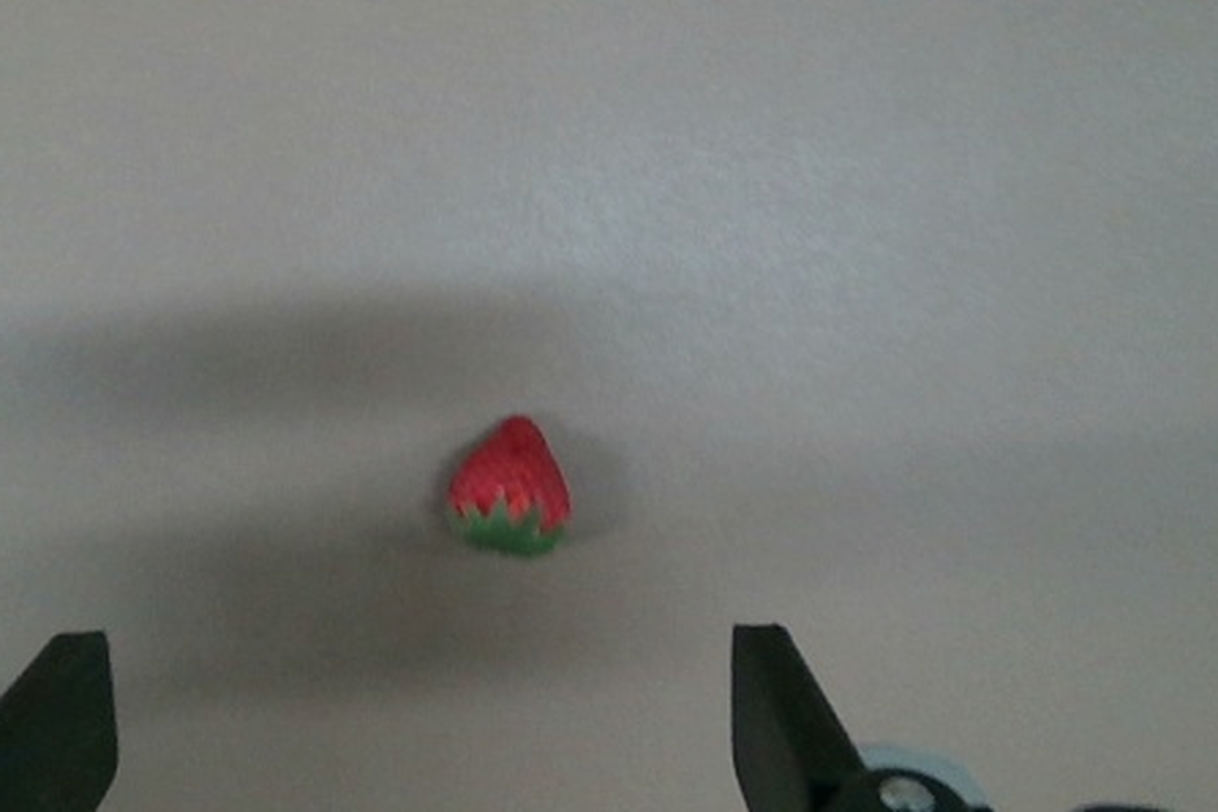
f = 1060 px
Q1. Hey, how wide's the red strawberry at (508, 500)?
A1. Around 3.3 cm

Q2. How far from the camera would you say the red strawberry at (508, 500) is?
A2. Around 28.6 cm

